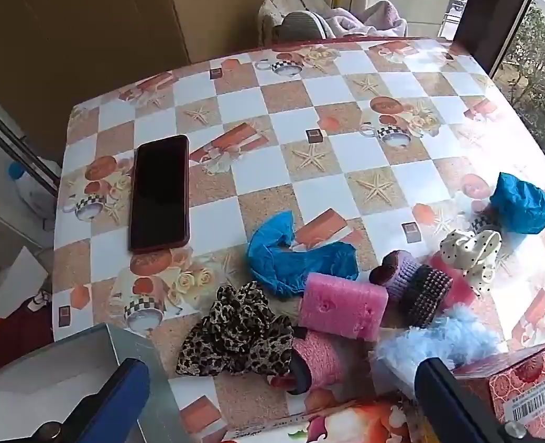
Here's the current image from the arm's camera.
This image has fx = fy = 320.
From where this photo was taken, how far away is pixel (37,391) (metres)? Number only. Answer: 0.273
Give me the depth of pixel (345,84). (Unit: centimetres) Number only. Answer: 47.0
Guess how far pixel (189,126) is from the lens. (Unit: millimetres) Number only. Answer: 442
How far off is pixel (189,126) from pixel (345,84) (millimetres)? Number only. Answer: 245
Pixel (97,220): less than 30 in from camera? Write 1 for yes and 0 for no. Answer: 1
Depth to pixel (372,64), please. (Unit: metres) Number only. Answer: 0.492
